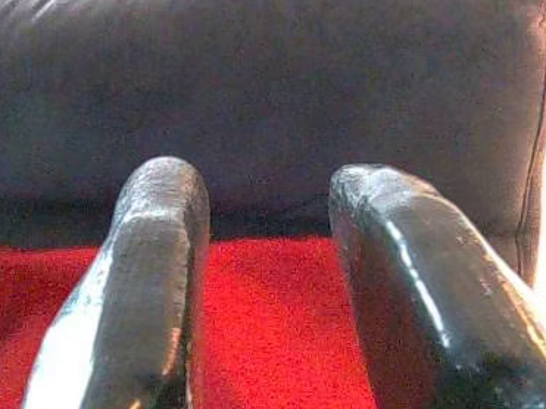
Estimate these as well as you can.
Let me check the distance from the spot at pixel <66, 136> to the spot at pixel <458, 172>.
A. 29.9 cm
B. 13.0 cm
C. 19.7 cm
A
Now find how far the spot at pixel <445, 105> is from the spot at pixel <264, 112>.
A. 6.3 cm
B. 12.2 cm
B
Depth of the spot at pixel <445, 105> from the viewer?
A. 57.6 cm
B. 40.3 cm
B
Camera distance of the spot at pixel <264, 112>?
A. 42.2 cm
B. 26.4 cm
A
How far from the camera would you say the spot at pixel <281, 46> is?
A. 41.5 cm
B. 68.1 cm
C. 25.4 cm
A
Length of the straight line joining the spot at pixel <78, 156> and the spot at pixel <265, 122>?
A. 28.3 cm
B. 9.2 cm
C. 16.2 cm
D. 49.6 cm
C
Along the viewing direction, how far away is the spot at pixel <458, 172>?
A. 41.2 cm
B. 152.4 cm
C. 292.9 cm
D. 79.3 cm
A
